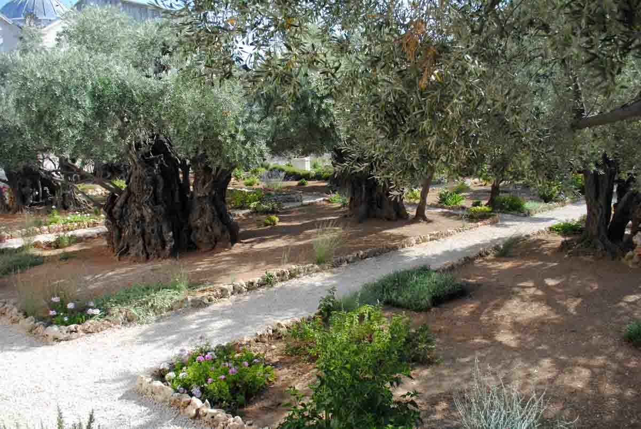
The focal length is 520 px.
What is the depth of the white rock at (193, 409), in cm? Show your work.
Endpoints: (197, 398), (187, 416)
True span ≈ 18.7 cm
Apparent span = √((197 - 187)² + (416 - 398)²) = 21 px
Depth = focal length × true span / apparent span = 520 × 18.7 / 21 = 463.0 cm
